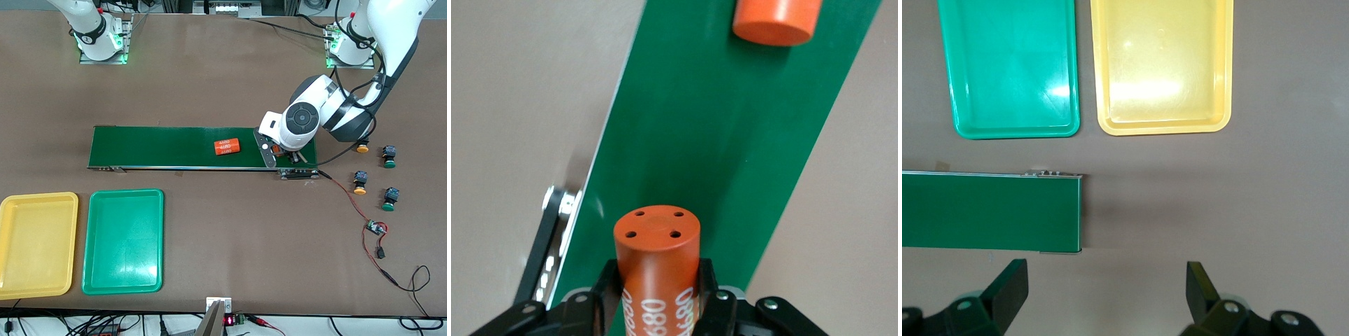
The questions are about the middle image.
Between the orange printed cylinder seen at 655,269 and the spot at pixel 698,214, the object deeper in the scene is the spot at pixel 698,214.
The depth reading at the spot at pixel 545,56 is 220mm.
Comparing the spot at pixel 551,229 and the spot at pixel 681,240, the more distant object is the spot at pixel 551,229.
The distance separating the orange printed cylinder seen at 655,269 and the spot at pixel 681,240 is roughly 19mm.
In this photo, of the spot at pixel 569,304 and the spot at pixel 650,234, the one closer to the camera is the spot at pixel 569,304.
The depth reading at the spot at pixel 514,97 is 224mm.
